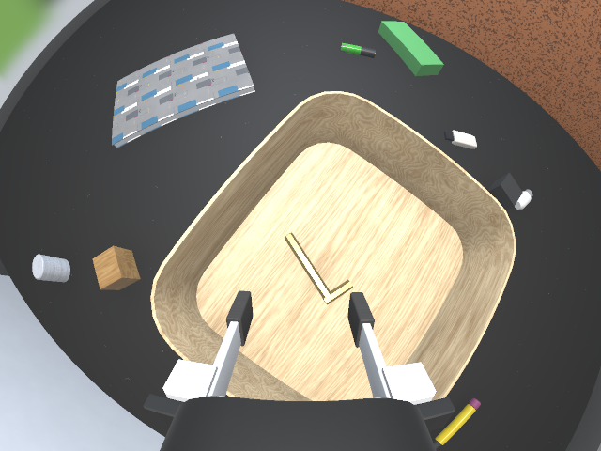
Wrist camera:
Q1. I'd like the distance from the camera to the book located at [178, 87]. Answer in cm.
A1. Approximately 27.4 cm.

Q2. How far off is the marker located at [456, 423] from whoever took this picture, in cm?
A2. Approximately 18.5 cm.

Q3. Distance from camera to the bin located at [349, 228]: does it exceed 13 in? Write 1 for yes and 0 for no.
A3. 0

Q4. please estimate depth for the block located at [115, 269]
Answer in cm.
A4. Approximately 19.8 cm.

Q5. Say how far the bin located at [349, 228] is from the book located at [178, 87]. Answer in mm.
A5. Approximately 283 mm.

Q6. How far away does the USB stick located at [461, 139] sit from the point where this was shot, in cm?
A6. Approximately 26.7 cm.

